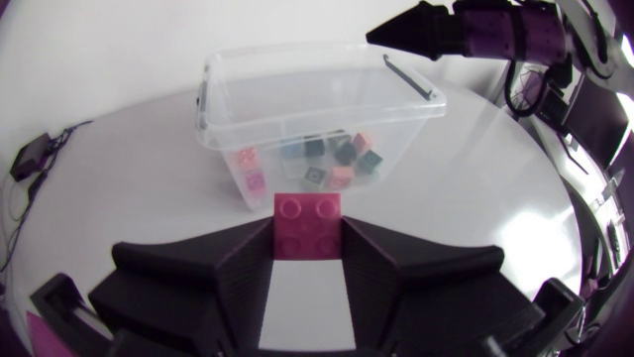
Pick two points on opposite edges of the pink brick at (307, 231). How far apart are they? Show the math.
True span: about 3.2 cm
Endpoints: (307, 193), (307, 260)
Apparent span = 260 - 193 = 67 px
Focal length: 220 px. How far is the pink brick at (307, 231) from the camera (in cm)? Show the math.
Depth = focal length * true span / apparent span = 220 * 3.2 / 67 = 10.5 cm
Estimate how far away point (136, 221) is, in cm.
27.4
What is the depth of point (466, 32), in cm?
13.2
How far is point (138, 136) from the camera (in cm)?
39.9
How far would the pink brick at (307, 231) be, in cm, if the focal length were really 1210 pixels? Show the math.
Depth = focal length * true span / apparent span = 1210 * 3.2 / 67 = 57.8 cm
